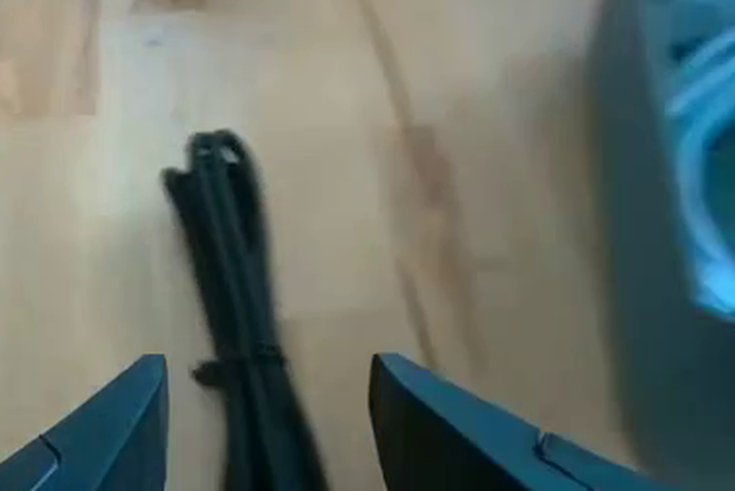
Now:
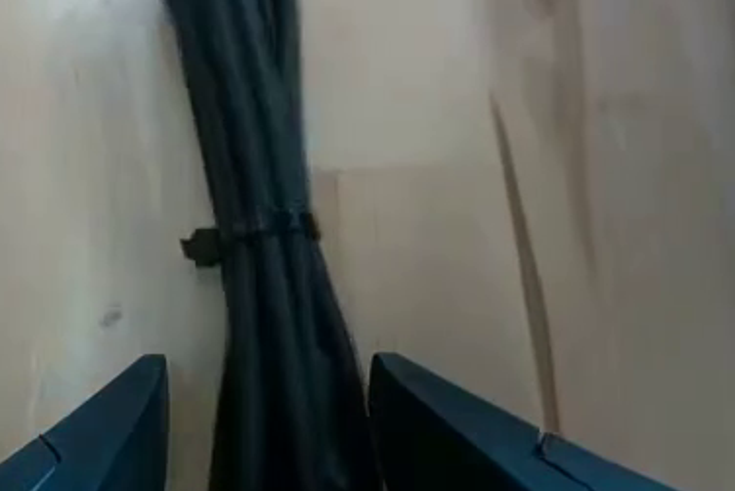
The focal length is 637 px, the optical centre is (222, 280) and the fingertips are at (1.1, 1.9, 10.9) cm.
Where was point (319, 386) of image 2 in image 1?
[291, 457]
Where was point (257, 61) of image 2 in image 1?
[237, 244]
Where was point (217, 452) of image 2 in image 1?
out of view
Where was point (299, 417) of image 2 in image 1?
[277, 479]
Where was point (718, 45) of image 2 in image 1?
[557, 219]
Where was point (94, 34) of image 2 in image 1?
[122, 231]
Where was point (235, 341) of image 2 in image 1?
[227, 438]
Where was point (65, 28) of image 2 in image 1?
[102, 228]
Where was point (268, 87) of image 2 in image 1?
[245, 261]
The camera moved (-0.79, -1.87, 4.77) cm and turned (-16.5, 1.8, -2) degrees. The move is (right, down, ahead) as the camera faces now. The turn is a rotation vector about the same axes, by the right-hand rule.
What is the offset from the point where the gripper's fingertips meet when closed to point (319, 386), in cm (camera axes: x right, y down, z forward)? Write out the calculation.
Match in image 1: (291, 457)
Lens distortion: small
Without the rotation = (291, 457) rotated by (16.5, -1.8, 2) degrees = (266, 271)
Disparity in y = 271 − 386 = -115 px
Pixels from centre = 271 − 280 = -9 px
Depth = (focal length × move down − pixels from centre × move ahead) ÷ disparity = (637 × (-1.87) − (-9) × 4.77) ÷ (-115) = (-1191.19 − (-42.93)) ÷ (-115) = -1148.26 ÷ (-115) = 10.0 cm
Right of the camera = (x − centre x) × depth ÷ focal length = (319 − 222) × 10.0 ÷ 637 = 1.5 cm
Down from the camera = (y − centre y) × depth ÷ focal length = (386 − 280) × 10.0 ÷ 637 = 1.7 cm
Offset = (right, down, depth) − fingertips = (1.5, 1.7, 10.0) − (1.1, 1.9, 10.9) = (0.4, -0.2, -0.9) cm
Would closing now pinch that exact spot? yes
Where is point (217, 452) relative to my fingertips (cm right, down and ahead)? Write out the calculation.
Match in image 1: out of view, so can't triangulate
Depth by eye ≈ 11.0 cm
Right of the camera = (x − centre x) × depth ÷ focal length = (217 − 222) × 11.0 ÷ 637 = -0.1 cm
Down from the camera = (y − centre y) × depth ÷ focal length = (452 − 280) × 11.0 ÷ 637 = 3.0 cm
Offset = (right, down, depth) − fingertips = (-0.1, 3.0, 11.0) − (1.1, 1.9, 10.9) = (-1.2, 1.1, 0.1) cm
Would closing now pinch that exact spot? maybe
